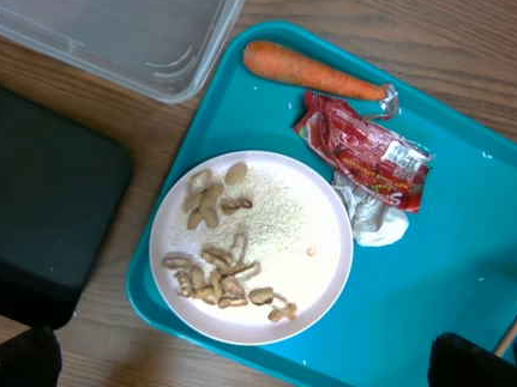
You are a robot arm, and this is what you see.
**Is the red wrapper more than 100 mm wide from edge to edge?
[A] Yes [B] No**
[B] No

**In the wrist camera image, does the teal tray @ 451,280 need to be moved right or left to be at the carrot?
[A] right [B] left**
[B] left

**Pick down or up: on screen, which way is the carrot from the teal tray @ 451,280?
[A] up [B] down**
[A] up

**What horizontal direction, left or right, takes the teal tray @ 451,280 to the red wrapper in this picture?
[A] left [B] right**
[A] left

